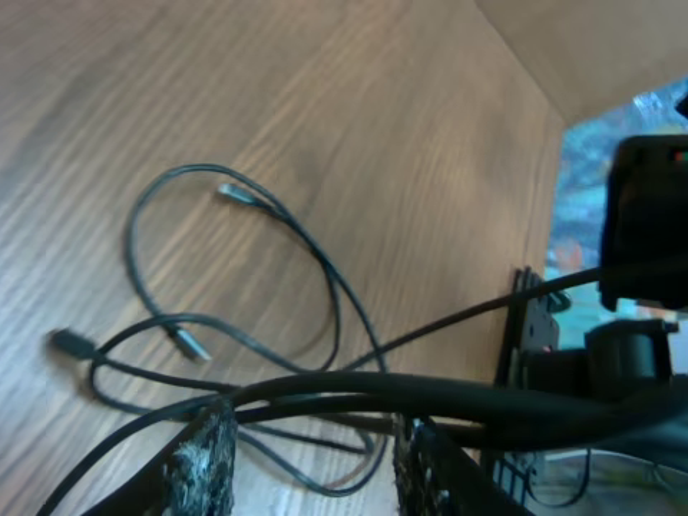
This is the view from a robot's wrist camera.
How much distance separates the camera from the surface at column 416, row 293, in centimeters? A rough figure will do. The depth is 48 cm.
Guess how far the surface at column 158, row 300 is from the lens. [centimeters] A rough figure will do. 31 cm.
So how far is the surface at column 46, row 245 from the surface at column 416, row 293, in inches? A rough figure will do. Roughly 13 in.
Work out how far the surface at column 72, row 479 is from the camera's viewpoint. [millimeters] Estimated at 253 mm.
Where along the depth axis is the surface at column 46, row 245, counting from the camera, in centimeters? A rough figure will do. I'd estimate 28 cm.
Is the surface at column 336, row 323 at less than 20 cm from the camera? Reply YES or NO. NO
